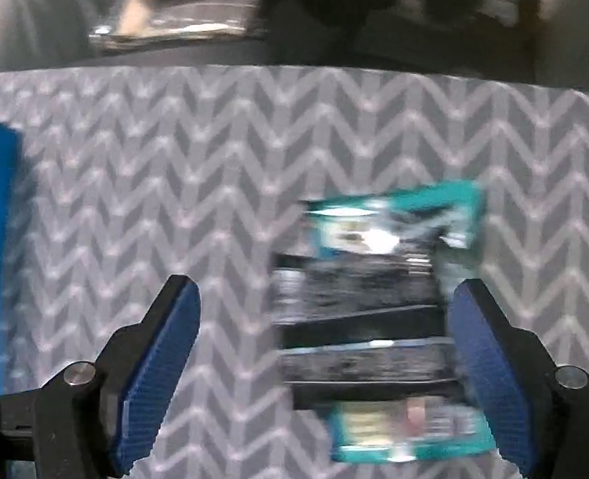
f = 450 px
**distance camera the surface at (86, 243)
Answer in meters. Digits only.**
0.305

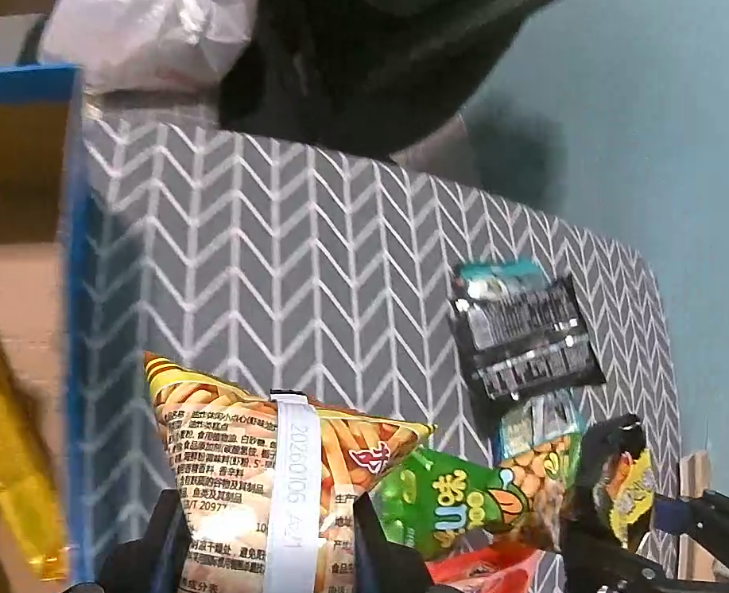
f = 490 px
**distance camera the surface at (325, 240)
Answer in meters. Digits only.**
0.340

